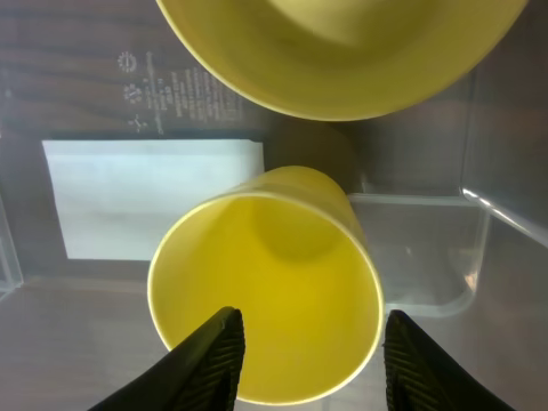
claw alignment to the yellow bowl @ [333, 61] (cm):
right by 1.0 / up by 6.1
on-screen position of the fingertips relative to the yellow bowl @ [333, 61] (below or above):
below
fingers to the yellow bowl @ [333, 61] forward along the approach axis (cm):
10.0
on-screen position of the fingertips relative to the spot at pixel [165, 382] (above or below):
above
